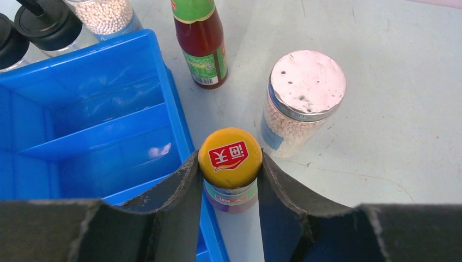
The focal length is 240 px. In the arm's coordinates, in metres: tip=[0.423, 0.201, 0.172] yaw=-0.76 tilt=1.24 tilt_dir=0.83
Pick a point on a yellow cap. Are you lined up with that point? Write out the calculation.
Yellow cap: pixel (230, 156)
Where the gripper would land, going straight down: (230, 157)
Error right in the image ≈ 0.002 m
Error up in the image ≈ -0.006 m
Image right, in the arm's axes = (cos(yaw), sin(yaw)) = (cos(-0.76), sin(-0.76)) = (0.725, -0.689)
Image up, in the arm's axes = (-sin(yaw), cos(yaw)) = (0.689, 0.725)
Move = error right × image right + error up × image up = 0.002 × (0.725, -0.689) + (-0.006) × (0.689, 0.725) = (-0.003, -0.006) m
Goal = tip + move = (0.423, 0.201) + (-0.003, -0.006) = (0.420, 0.195) m
Distance to move = √((-0.003)² + (-0.006)²) = 0.007 m
Lined up (within 0.02 m)? 0.007 < 0.02, so yes
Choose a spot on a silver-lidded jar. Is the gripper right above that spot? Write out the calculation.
Silver-lidded jar: pixel (307, 83)
Where the gripper would land, going straight down: (230, 157)
Error right in the image ≈ 0.057 m
Error up in the image ≈ 0.058 m
Image right, in the arm's axes = (cos(yaw), sin(yaw)) = (cos(-0.76), sin(-0.76)) = (0.725, -0.689)
Image up, in the arm's axes = (-sin(yaw), cos(yaw)) = (0.689, 0.725)
Move = error right × image right + error up × image up = 0.057 × (0.725, -0.689) + 0.058 × (0.689, 0.725) = (0.081, 0.003) m
Goal = tip + move = (0.423, 0.201) + (0.081, 0.003) = (0.504, 0.204) m
Distance to move = √(0.081² + 0.003²) = 0.081 m
Lined up (within 0.02 m)? 0.081 ≥ 0.02, so no
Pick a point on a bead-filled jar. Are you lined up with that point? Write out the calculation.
Bead-filled jar: pixel (108, 16)
Where the gripper would land, going straight down: (230, 157)
Error right in the image ≈ -0.139 m
Error up in the image ≈ 0.172 m
Image right, in the arm's axes = (cos(yaw), sin(yaw)) = (cos(-0.76), sin(-0.76)) = (0.725, -0.689)
Image up, in the arm's axes = (-sin(yaw), cos(yaw)) = (0.689, 0.725)
Move = error right × image right + error up × image up = -0.139 × (0.725, -0.689) + 0.172 × (0.689, 0.725) = (0.018, 0.220) m
Goal = tip + move = (0.423, 0.201) + (0.018, 0.220) = (0.441, 0.421) m
Distance to move = √(0.018² + 0.220²) = 0.221 m
Lined up (within 0.02 m)? 0.221 ≥ 0.02, so no
